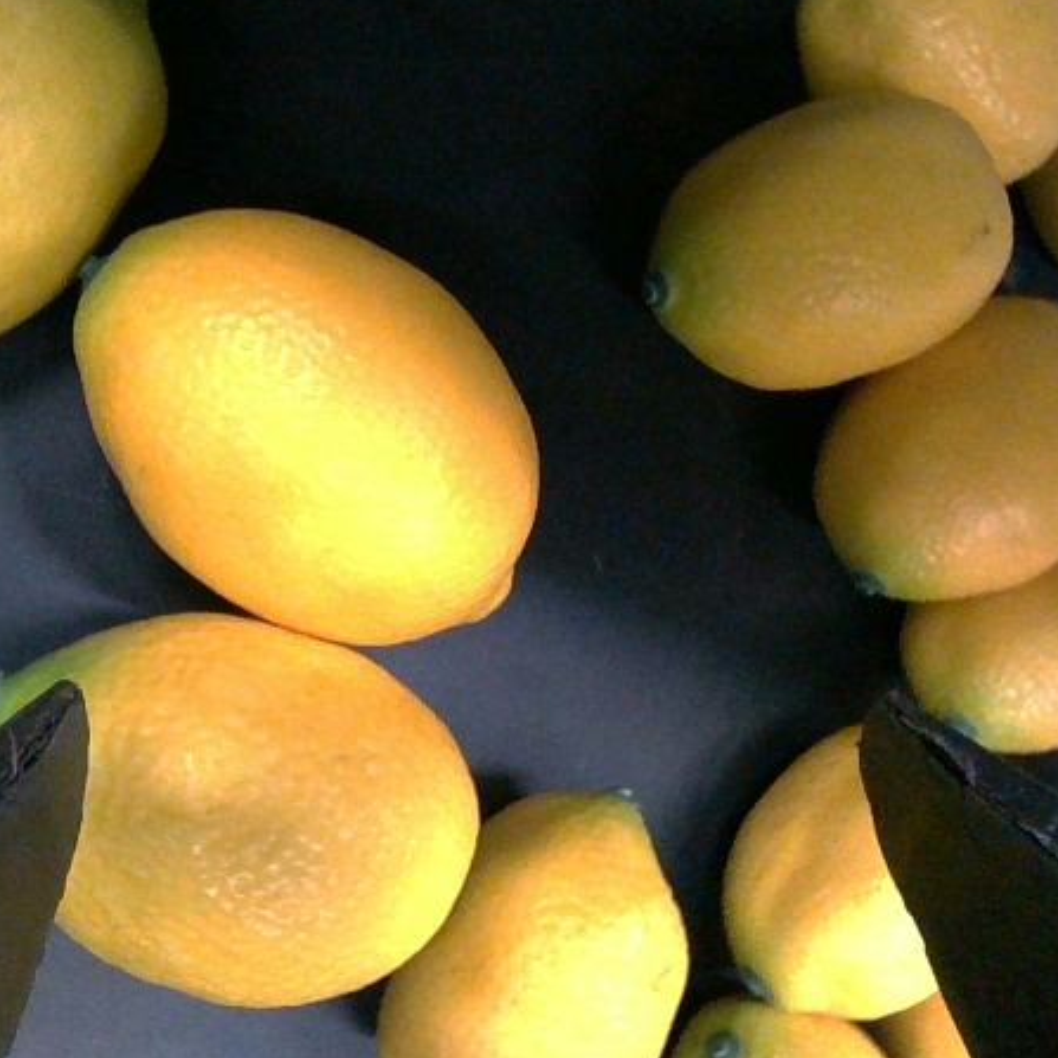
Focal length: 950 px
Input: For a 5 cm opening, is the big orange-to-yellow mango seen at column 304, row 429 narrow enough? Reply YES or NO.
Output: NO
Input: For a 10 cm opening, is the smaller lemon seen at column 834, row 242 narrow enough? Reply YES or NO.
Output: YES
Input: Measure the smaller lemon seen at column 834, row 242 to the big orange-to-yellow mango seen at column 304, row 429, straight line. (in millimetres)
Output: As the crow flies, the smaller lemon seen at column 834, row 242 to the big orange-to-yellow mango seen at column 304, row 429 is 122 mm.
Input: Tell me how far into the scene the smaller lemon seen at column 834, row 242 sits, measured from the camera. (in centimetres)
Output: The smaller lemon seen at column 834, row 242 is at a depth of 18.9 cm.
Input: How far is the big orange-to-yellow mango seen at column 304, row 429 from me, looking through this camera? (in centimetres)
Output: The big orange-to-yellow mango seen at column 304, row 429 has a depth from the camera of 13.7 cm.
